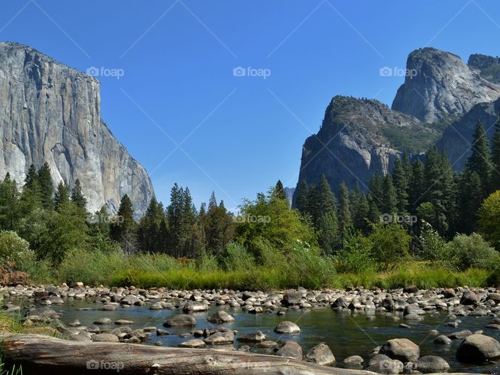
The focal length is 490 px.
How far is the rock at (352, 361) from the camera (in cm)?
753.1
